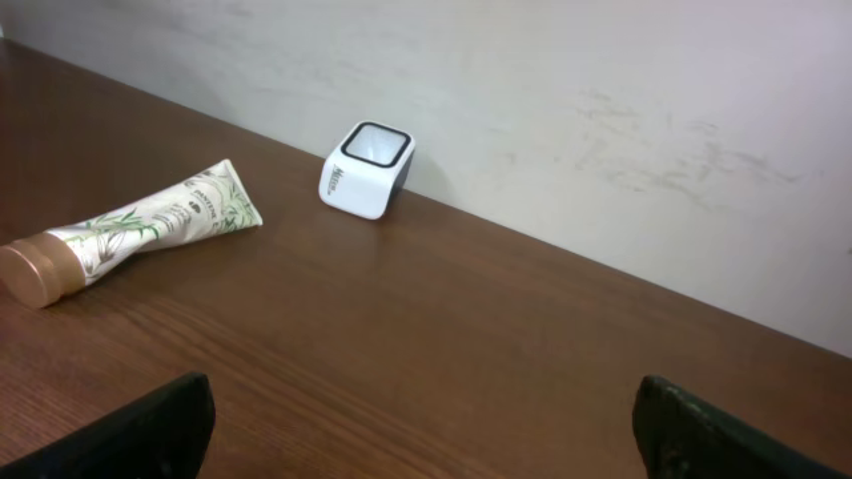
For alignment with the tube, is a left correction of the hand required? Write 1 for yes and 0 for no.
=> 1
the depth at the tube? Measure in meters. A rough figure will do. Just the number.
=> 0.29
